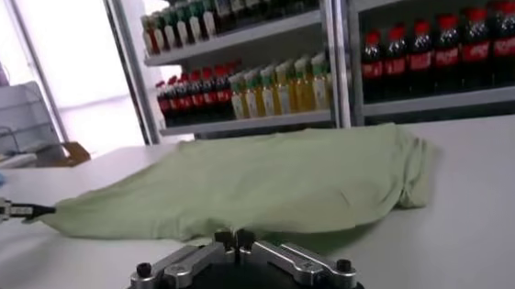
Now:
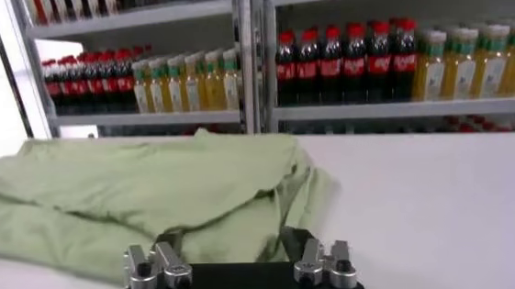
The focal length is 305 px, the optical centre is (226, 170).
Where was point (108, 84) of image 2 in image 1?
[209, 97]
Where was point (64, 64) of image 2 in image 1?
[172, 84]
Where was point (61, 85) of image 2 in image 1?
[171, 101]
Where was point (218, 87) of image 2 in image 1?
[307, 90]
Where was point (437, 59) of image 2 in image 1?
out of view
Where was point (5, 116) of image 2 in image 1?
[117, 132]
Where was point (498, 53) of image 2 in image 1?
out of view
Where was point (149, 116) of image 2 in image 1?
[244, 121]
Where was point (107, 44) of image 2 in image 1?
[203, 63]
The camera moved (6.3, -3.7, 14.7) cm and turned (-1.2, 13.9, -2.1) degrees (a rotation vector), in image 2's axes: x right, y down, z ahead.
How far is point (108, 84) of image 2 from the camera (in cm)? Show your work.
Same point in image 1: (209, 97)
Lens distortion: small
Corrected for the turn = (209, 97) rotated by (1.2, -13.9, 2.1) degrees = (135, 85)
Disparity in x = 135 - 108 = 27 px
Pixels from centre = 135 - 226 = -91 px
Depth = (focal length * move right - pixels from centre * move ahead) / disparity = (305 * 6.3 - (-91) * 14.7) / 27 = (1921.5 - (-1337.7)) / 27 = 3259.2 / 27 = 120.7 cm
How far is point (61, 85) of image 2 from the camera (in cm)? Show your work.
Same point in image 1: (171, 101)
Lens distortion: small
Corrected for the turn = (171, 101) rotated by (1.2, -13.9, 2.1) degrees = (92, 85)
Disparity in x = 92 - 61 = 31 px
Pixels from centre = 92 - 226 = -134 px
Depth = (focal length * move right - pixels from centre * move ahead) / disparity = (305 * 6.3 - (-134) * 14.7) / 31 = (1921.5 - (-1969.8)) / 31 = 3891.3 / 31 = 125.5 cm
